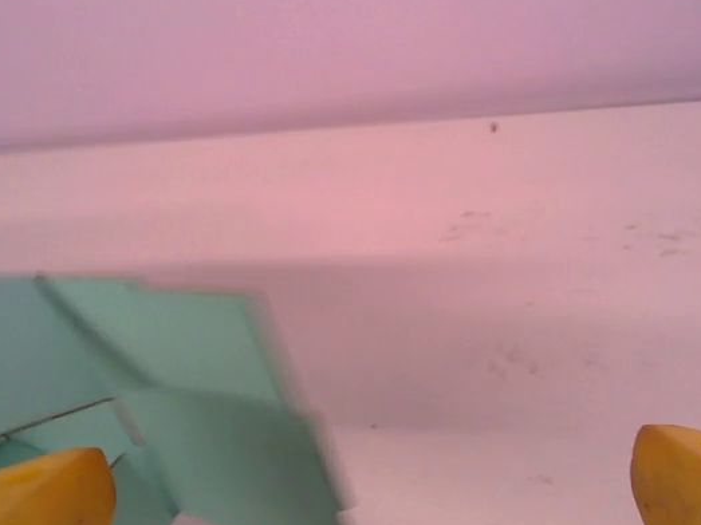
quick check: point (x=322, y=387) or point (x=579, y=67) closer to cam? Closer: point (x=322, y=387)
Say the depth of point (x=698, y=406). (in cm) Approximately 29.6 cm.
Estimate how far point (x=686, y=34) lies from point (x=579, y=67) in the physical scene. (in cm) Close to 8.6 cm.
Which has the larger depth value, point (x=503, y=460) or point (x=373, y=177)? Point (x=373, y=177).
Which is at a greater distance from the camera, point (x=686, y=34) or point (x=12, y=129)? I'd go with point (x=12, y=129).
